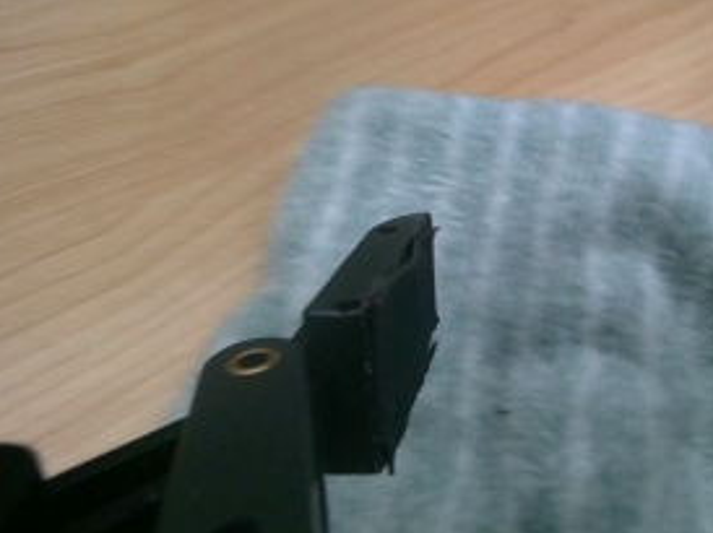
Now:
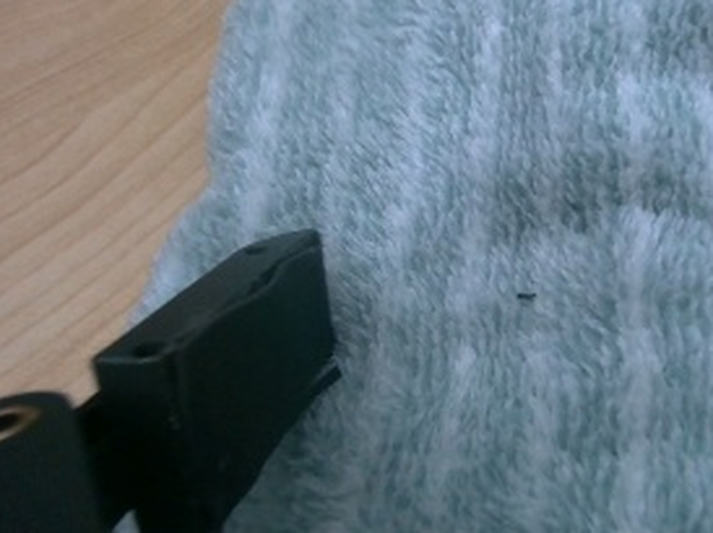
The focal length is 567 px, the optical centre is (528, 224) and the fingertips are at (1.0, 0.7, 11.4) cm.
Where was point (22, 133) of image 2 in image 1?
[91, 207]
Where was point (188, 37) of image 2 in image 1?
[244, 147]
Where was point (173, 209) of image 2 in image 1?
[210, 292]
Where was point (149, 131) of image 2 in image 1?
[199, 222]
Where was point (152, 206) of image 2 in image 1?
[195, 286]
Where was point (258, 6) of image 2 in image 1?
[326, 151]
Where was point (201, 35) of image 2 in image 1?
[256, 147]
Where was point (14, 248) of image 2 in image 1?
[68, 305]
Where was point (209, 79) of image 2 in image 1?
[273, 196]
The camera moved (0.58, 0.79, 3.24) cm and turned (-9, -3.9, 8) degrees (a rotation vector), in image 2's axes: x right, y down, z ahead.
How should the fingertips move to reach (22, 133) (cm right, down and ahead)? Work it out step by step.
Same point in image 1: (91, 207)
Lens distortion: small
Corrected for the turn = (91, 207) rotated by (9, 3.9, -8) degrees = (142, 177)
Disparity in x = 142 - 22 = 120 px
Pixels from centre = 142 - 528 = -386 px
Depth = (focal length × move right - pixels from centre × move ahead) / disparity = (567 × 0.58 - (-386) × 3.24) / 120 = (328.86 - (-1250.64)) / 120 = 1579.5 / 120 = 13.2 cm
Right of the camera = (x - centre x) × depth / focal length = (22 - 528) × 13.2 / 567 = -11.8 cm
Down from the camera = (y - centre y) × depth / focal length = (133 - 224) × 13.2 / 567 = -2.1 cm
From the fingertips = (right, down, depth) - fingertips = (-11.8, -2.1, 13.2) - (1.0, 0.7, 11.4) = (-12.8, -2.8, 1.8) cm
Between the fingers? no
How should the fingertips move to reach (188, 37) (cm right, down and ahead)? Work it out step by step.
Same point in image 1: (244, 147)
Lens distortion: small
Corrected for the turn = (244, 147) rotated by (9, 3.9, -8) degrees = (270, 96)
Disparity in x = 270 - 188 = 82 px
Pixels from centre = 270 - 528 = -258 px
Depth = (focal length × move right - pixels from centre × move ahead) / disparity = (567 × 0.58 - (-258) × 3.24) / 82 = (328.86 - (-835.92)) / 82 = 1164.78 / 82 = 14.2 cm
Right of the camera ≈ -8.7 cm
Down from the camera ≈ -4.7 cm
From the fingertips = (right, down, depth) - fingertips = (-8.7, -4.7, 14.2) - (1.0, 0.7, 11.4) = (-9.7, -5.4, 2.8) cm
Between the fingers? no
